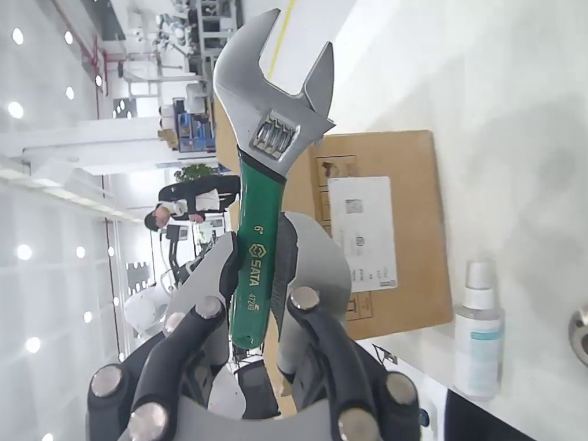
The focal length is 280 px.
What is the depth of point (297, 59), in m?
2.354
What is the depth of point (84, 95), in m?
6.268
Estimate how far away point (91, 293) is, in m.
6.672
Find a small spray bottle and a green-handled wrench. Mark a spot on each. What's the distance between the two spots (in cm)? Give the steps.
Small spray bottle: at (480, 316), depth ≈ 25.6 cm
Green-handled wrench: at (274, 125), depth ≈ 10.1 cm
Offset across the image ≈ 23.9 cm
Depth offset = 25.6 − 10.1 = 15.5 cm
Distance = √(offset across the image² + depth offset²) = √(23.9² + 15.5²) = 28.5 cm
